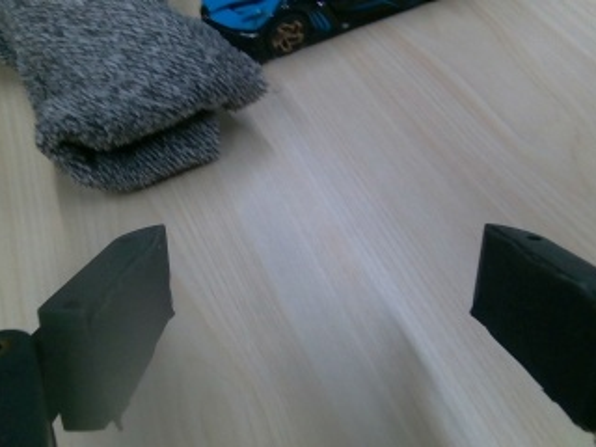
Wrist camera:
> depth from camera for the spot at pixel x=45, y=270
The camera is 15.4cm from the spot at pixel x=45, y=270.
> what is distance between the cloth near x=116, y=75 and the car near x=311, y=23
Looks like 10.0cm.
> What's the as-the-crow-flies distance from the spot at pixel x=528, y=196 to the spot at pixel x=351, y=419?
That's roughly 10.9cm.
> I want to know how far the spot at pixel x=79, y=64 is from the camera.
The spot at pixel x=79, y=64 sits about 15.0cm away.
> From the camera, how far is the car near x=311, y=23?
Somewhere near 19.9cm.
> For this image, is the camera closer to the spot at pixel x=406, y=69 or not, when compared with the cloth near x=116, y=75? Yes or no?
No
